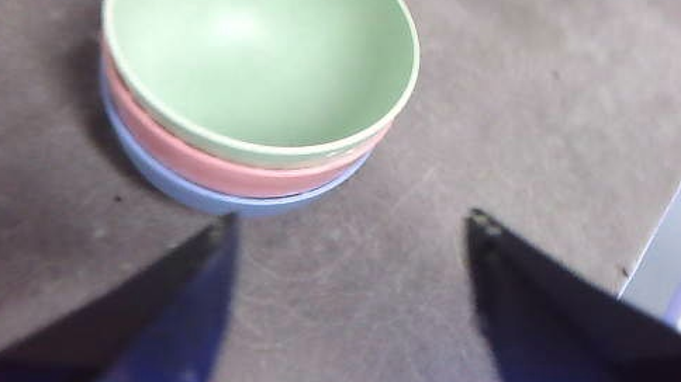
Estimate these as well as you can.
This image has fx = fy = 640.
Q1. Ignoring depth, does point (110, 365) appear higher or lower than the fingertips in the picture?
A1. lower

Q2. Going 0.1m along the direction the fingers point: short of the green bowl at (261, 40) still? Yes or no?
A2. yes

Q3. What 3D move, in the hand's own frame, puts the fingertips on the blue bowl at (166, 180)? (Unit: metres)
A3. left 0.086m, down 0.064m, forward 0.147m

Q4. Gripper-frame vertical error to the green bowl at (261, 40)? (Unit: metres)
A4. down 0.031m

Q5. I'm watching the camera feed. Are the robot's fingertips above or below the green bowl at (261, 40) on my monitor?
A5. below

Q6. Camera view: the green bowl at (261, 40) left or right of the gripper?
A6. left

